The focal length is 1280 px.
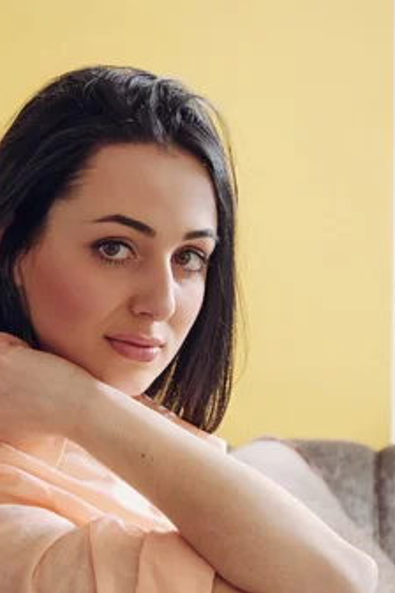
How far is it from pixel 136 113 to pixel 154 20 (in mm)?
1892

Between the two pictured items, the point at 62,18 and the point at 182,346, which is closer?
the point at 182,346

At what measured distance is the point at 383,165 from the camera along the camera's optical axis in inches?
116

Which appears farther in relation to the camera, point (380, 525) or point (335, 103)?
point (335, 103)

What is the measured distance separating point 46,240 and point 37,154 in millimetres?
78

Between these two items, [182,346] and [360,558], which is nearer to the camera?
[360,558]

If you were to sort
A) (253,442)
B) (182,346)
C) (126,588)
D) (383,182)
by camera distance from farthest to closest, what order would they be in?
1. (383,182)
2. (253,442)
3. (182,346)
4. (126,588)

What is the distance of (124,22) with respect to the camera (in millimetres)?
2971

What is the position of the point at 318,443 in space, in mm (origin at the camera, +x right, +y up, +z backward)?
(232, -283, -2471)

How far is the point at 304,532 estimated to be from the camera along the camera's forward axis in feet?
3.16

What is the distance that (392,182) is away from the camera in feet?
9.63

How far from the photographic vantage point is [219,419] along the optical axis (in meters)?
1.33

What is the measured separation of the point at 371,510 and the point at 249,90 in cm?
106

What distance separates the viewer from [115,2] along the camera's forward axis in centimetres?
297

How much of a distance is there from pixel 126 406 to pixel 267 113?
6.61 feet

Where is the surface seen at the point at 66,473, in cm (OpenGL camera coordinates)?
(-12, -16, -116)

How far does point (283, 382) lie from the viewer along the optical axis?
2.97m

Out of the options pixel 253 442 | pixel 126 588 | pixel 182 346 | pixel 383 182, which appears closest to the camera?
pixel 126 588

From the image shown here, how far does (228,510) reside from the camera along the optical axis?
3.14ft

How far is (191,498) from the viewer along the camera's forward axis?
0.97m

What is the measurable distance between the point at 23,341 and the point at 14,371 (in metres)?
0.09

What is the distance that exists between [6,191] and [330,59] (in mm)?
1924

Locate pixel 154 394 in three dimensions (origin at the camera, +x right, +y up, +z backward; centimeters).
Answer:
(-5, -10, -135)
